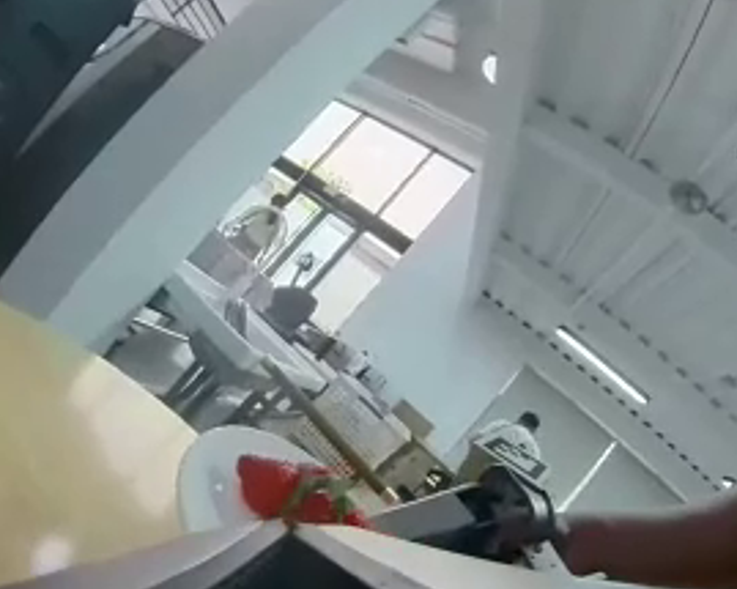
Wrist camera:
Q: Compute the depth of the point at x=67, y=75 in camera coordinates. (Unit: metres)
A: Around 0.712 m.
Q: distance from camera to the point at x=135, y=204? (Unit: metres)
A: That's 0.688 m.
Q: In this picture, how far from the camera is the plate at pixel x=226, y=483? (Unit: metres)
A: It's roughly 0.208 m from the lens.
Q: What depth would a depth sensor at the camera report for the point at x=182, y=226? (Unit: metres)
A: Maybe 0.793 m.
